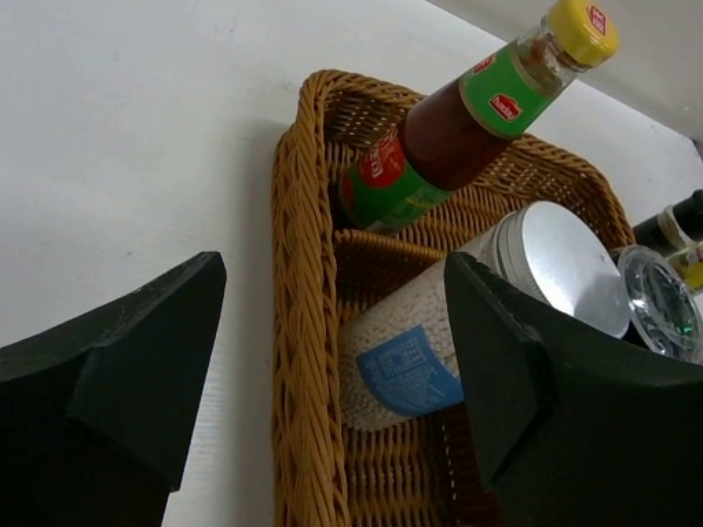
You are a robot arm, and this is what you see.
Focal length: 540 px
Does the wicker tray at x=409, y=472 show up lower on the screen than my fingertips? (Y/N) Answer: Y
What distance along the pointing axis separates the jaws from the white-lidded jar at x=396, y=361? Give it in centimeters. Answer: Around 1.3 cm
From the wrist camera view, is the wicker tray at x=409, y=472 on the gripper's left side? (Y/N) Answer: N
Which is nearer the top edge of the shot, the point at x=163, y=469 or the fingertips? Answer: The fingertips
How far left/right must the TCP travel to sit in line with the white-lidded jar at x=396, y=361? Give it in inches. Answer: Right: 1.0 in
